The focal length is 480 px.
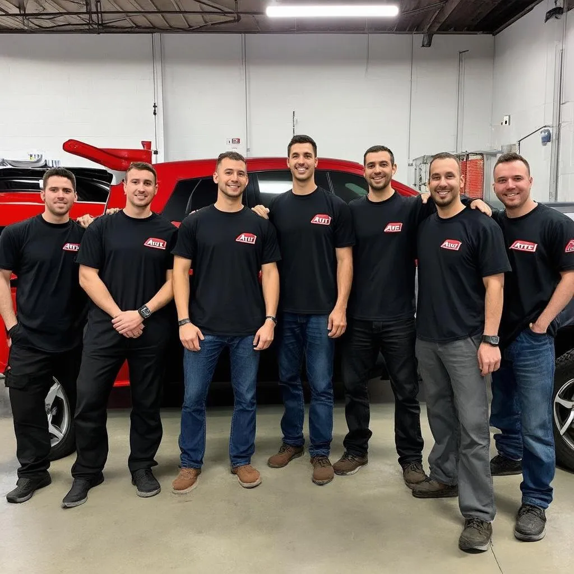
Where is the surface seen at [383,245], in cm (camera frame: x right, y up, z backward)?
(47, 21, -237)

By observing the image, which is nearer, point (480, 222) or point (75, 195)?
point (480, 222)

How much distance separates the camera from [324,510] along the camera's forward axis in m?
2.29

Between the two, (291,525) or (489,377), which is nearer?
(291,525)

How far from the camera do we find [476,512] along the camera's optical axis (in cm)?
202

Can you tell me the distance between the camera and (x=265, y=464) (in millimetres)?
2752

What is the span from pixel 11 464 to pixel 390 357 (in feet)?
7.41

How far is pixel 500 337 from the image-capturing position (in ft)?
6.84

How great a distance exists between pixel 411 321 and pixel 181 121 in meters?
6.88

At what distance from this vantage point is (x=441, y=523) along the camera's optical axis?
84.9 inches

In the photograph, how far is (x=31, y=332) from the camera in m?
2.37

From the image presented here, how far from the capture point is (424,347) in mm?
2166

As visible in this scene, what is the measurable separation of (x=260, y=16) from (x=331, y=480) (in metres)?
7.22

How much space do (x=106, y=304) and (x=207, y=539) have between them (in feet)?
3.79

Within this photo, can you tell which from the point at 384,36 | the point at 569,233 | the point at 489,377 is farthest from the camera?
the point at 384,36

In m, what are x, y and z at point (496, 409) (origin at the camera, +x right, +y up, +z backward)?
(1.09, -0.64, -2.51)

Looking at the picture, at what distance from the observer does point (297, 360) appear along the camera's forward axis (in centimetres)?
261

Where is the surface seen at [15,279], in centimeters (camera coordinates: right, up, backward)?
(-160, 4, -283)

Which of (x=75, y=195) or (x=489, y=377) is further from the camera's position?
(x=489, y=377)

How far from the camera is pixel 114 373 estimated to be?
240cm

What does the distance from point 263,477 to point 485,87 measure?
26.3ft

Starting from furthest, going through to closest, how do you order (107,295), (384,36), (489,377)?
(384,36) → (489,377) → (107,295)

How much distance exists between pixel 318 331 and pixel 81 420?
1254mm
